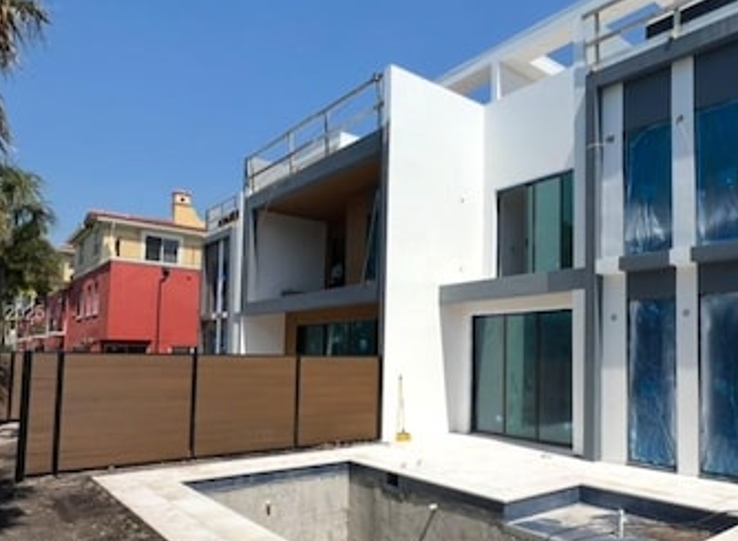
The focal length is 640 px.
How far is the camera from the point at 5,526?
7.85 meters

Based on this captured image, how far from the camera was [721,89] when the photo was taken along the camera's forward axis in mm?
9472

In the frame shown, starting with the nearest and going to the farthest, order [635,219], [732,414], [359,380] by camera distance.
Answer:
[732,414] < [635,219] < [359,380]

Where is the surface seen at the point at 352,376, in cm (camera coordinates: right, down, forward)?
(-26, 223, 1337)

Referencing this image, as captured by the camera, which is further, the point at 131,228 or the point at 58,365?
the point at 131,228

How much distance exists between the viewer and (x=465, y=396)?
14296 mm

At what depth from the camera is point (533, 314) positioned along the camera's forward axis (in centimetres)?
1295

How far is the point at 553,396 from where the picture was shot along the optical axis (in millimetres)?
12159

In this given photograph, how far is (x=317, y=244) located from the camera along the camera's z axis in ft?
69.4

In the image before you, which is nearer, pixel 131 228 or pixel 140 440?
pixel 140 440

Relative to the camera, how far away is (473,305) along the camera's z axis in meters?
14.2

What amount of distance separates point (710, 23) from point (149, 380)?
1097 centimetres

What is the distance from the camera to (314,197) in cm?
1828

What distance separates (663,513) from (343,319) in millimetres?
10469

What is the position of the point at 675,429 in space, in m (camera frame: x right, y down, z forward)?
(4.87, 2.53, 9.32)

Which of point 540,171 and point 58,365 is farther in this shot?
point 540,171

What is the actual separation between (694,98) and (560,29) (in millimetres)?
7047

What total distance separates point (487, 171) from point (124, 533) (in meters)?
10.7

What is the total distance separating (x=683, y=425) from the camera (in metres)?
9.17

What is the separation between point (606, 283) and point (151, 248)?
2712 cm

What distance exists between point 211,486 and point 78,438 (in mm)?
2422

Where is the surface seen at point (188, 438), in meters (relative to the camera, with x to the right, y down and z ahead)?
(-3.06, 3.00, 11.79)

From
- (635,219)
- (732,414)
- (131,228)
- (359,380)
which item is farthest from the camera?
(131,228)
